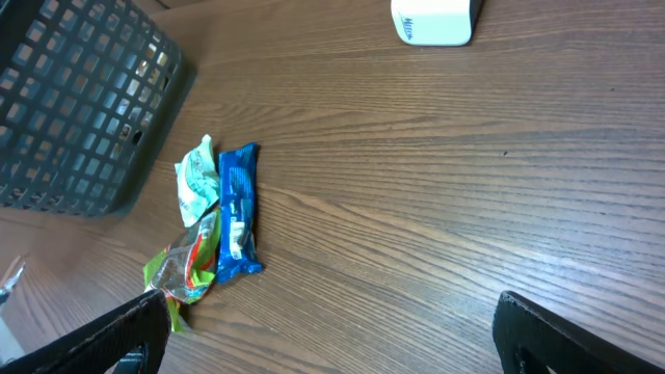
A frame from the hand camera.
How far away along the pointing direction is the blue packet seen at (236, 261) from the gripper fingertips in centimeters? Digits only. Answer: 25.9
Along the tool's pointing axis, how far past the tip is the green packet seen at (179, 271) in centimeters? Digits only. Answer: 26.3
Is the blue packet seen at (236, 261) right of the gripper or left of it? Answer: left
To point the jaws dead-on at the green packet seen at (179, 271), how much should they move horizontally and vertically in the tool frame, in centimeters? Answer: left 18.9, then down 20.1
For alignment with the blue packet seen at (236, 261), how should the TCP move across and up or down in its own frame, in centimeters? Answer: left 11.4, then down 18.1
